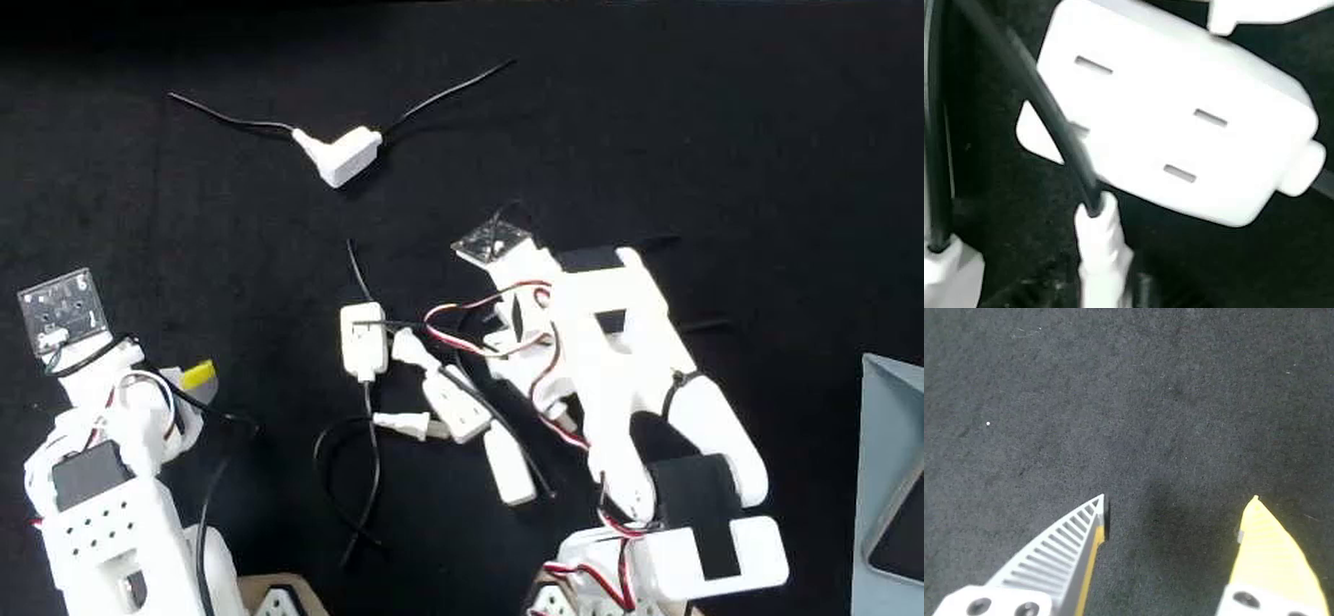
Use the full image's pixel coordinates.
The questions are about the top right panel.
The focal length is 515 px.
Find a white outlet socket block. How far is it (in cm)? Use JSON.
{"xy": [1177, 146], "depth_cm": 10.1}
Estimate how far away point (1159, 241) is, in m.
0.134
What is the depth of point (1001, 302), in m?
0.109
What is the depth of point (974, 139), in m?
0.123
